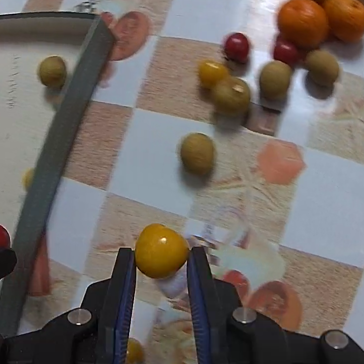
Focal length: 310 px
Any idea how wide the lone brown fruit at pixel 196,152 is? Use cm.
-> 2.2 cm
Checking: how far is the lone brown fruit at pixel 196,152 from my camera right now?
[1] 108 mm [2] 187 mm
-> [2]
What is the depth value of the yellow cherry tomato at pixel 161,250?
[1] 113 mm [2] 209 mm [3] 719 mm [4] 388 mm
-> [1]
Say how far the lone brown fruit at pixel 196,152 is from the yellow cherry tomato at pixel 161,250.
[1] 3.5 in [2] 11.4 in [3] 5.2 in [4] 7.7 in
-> [1]
